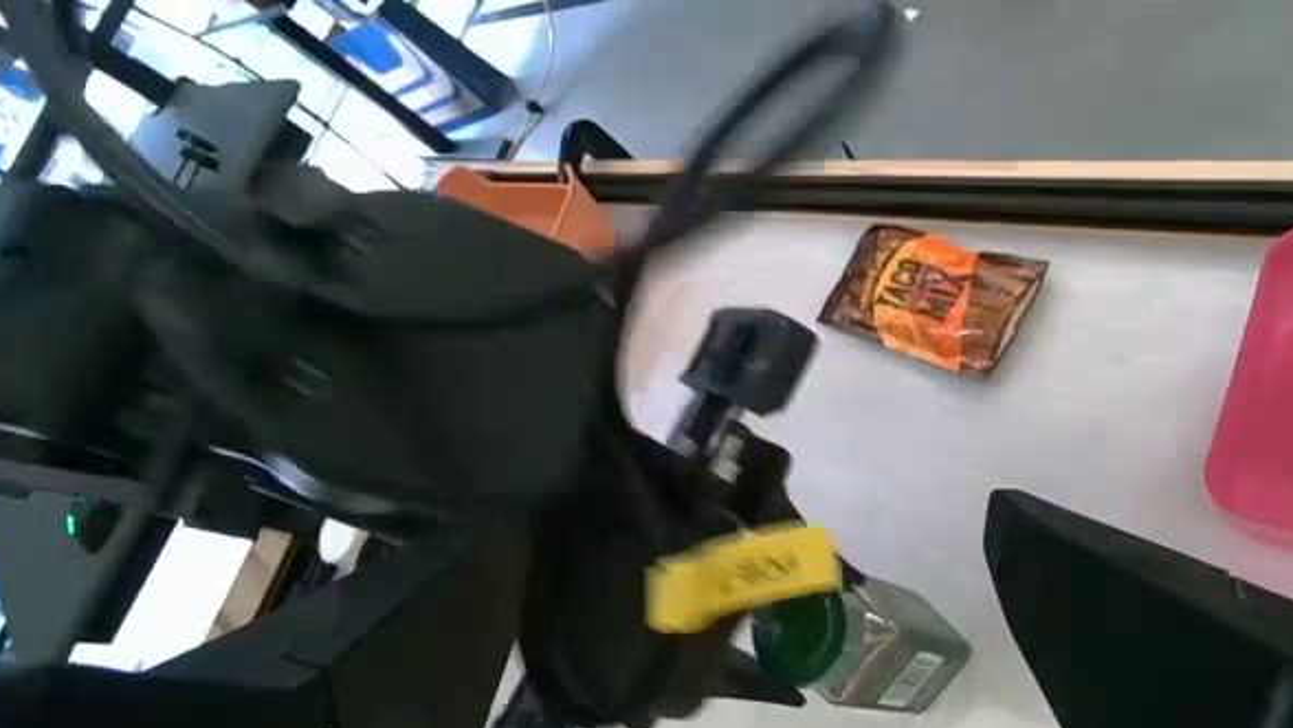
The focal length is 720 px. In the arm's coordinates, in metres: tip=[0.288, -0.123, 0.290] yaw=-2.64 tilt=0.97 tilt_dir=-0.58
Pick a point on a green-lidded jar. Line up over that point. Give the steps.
Green-lidded jar: at (863, 645)
Where the gripper would land: (1080, 674)
Offset right in the image ~ -0.057 m
Offset up in the image ~ 0.004 m
Image right, in the arm's axes = (cos(yaw), sin(yaw)) = (cos(-2.64), sin(-2.64)) = (-0.877, -0.481)
Image up, in the arm's axes = (-sin(yaw), cos(yaw)) = (0.481, -0.877)
Move = offset right * image right + offset up * image up = -0.057 * (-0.877, -0.481) + 0.004 * (0.481, -0.877) = (0.052, 0.024) m
Target = tip + move = (0.288, -0.123) + (0.052, 0.024) = (0.340, -0.099) m
Length of the move = sqrt(0.052**2 + 0.024**2) = 0.057 m
Already lined up (within 0.02 m)? 0.057 >= 0.02, so no
